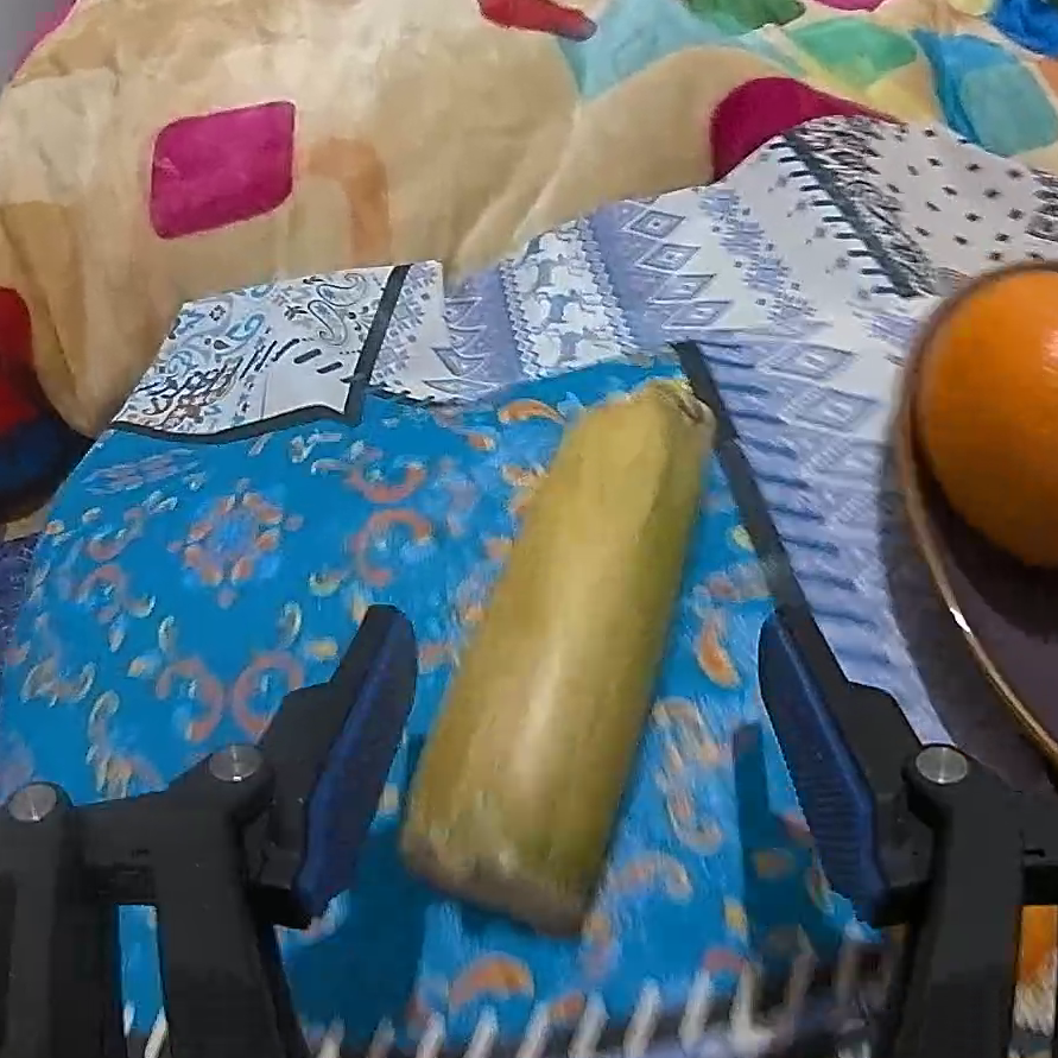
Does the yellow-green fruit cylinder @ (564, 645) surpass 0.74 inches in width? True or false?
true
Find the depth of the colourful patchwork quilt @ (588, 87). Answer in inches.
14.9 inches
Camera-to-yellow-green fruit cylinder @ (564, 645) range, in inches?
4.8 inches
